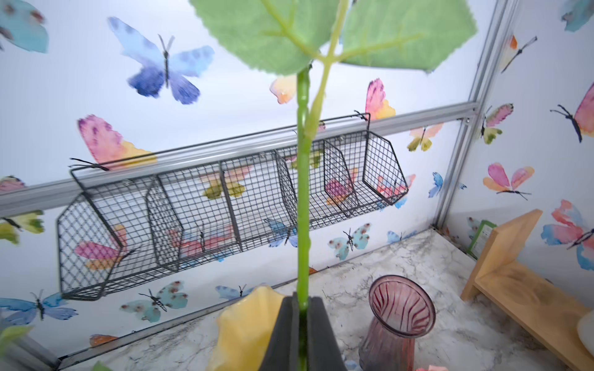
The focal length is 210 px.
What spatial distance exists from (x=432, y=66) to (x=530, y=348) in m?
0.700

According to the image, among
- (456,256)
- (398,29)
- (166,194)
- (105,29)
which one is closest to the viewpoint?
(398,29)

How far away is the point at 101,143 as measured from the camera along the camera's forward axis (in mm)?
343

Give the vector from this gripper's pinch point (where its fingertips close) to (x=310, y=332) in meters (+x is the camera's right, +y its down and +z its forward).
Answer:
(0.003, -0.006, -0.026)

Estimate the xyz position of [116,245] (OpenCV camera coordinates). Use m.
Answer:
(-0.371, 0.107, 0.419)

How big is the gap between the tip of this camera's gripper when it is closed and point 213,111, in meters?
0.373

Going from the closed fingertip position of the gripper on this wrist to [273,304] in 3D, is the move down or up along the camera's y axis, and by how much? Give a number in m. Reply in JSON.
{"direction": "down", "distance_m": 0.121}

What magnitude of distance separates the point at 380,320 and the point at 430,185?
53.5 cm

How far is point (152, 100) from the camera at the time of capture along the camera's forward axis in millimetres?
342

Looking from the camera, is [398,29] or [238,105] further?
[238,105]

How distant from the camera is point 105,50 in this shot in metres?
0.298

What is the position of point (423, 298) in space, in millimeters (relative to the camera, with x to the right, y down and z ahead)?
(195, 161, 328)

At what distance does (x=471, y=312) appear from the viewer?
0.516 m

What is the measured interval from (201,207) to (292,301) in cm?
43.0

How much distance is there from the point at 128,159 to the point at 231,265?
0.334 meters

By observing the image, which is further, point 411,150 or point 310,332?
point 411,150

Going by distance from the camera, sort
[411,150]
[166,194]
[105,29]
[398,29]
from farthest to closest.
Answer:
[411,150] → [166,194] → [105,29] → [398,29]

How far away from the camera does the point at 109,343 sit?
507 mm

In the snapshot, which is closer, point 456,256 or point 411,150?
point 411,150

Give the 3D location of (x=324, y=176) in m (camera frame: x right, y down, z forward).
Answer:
(0.062, -0.029, 0.526)

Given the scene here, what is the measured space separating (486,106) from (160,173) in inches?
31.36

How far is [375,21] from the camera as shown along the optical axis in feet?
0.202

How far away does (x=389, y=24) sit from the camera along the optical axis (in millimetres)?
62

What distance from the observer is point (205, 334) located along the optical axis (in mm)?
506

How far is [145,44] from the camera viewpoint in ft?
1.012

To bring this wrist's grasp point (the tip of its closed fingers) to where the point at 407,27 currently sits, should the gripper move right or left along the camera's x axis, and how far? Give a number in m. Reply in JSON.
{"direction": "right", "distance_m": 0.032}

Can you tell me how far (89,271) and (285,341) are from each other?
1.911ft
